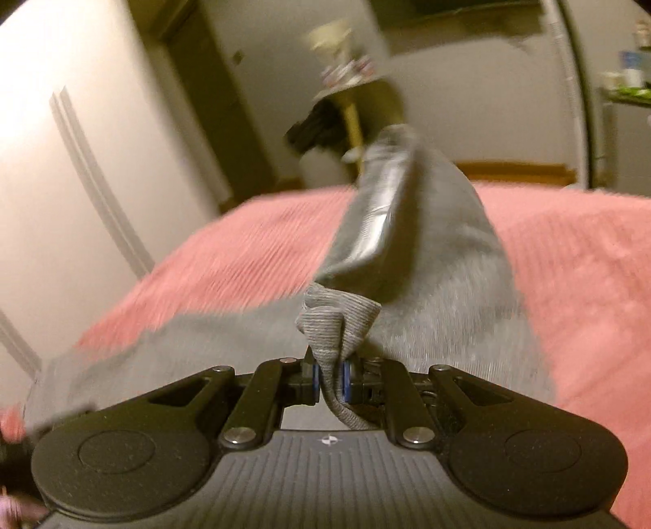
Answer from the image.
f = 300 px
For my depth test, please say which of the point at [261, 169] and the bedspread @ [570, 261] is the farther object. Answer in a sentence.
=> From the camera's viewpoint, the farther of the point at [261, 169] and the bedspread @ [570, 261] is the point at [261, 169].
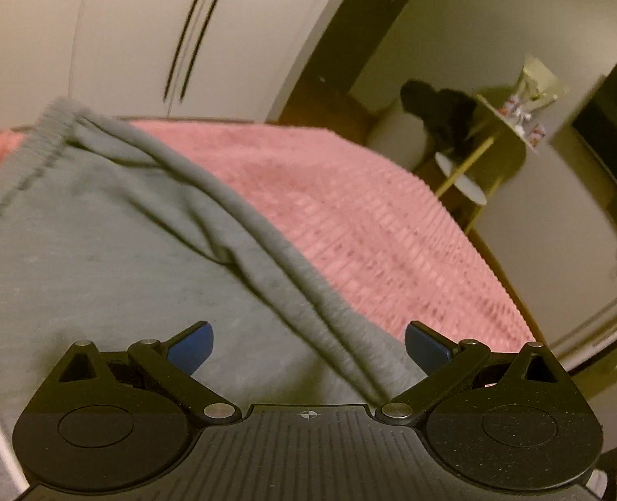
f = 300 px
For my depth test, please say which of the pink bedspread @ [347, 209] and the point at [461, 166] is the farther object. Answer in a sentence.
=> From the camera's viewpoint, the farther of the pink bedspread @ [347, 209] and the point at [461, 166] is the point at [461, 166].
